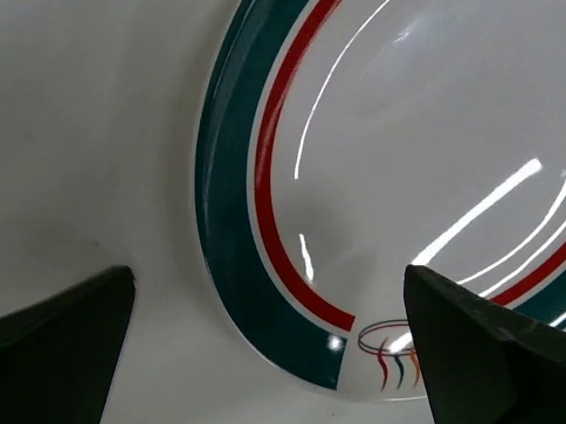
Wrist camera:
Give me the range from the camera to the surface at (70,238). Report lengths in centimetres. No need to be exact. Return JSON.
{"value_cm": 14}

Find the distance between the surface at (183,249) and the camera. Report lengths in centimetres. No need to be exact. Return JSON.
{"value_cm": 15}

I need to know: is the surface at (194,219) over 30cm from the camera? Return JSON.
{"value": false}

